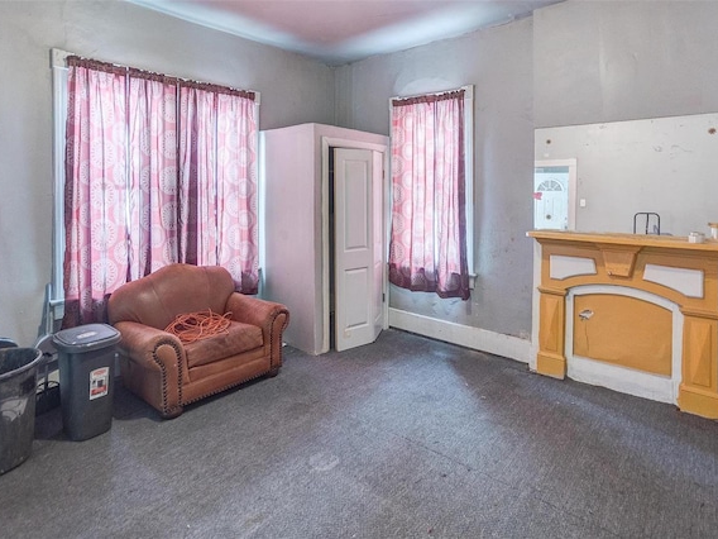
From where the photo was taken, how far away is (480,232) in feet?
13.6

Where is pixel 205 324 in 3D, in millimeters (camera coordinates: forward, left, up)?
(3475, 1163, -417)

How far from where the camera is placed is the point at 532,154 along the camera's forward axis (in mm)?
3728

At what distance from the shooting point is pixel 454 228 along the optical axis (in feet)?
13.8

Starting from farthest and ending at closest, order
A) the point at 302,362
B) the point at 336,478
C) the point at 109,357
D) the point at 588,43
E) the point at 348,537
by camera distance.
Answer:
the point at 302,362 → the point at 588,43 → the point at 109,357 → the point at 336,478 → the point at 348,537

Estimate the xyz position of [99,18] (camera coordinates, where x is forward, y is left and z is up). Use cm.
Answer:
(329, 186, 180)

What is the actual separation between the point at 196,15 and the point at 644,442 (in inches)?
174

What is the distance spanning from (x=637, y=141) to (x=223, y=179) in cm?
326

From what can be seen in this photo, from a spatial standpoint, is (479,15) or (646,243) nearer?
(646,243)

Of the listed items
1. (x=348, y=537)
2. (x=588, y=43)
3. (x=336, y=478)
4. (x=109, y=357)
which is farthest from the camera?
(x=588, y=43)

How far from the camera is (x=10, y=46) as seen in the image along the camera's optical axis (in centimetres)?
293

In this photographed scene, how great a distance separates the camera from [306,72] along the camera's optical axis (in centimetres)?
485

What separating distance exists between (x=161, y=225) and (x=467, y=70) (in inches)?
116

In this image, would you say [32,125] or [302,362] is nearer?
[32,125]

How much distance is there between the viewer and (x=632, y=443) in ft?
8.56

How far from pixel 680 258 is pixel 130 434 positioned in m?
3.64

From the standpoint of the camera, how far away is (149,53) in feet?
11.7

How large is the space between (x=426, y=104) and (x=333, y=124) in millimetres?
1327

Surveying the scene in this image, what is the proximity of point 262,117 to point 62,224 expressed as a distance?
2021 mm

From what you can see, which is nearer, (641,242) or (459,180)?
(641,242)

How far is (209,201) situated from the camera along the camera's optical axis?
3.96 m

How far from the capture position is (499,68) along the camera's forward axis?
12.7 ft

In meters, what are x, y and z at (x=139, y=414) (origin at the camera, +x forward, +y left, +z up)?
(3.02, 1.44, -0.95)
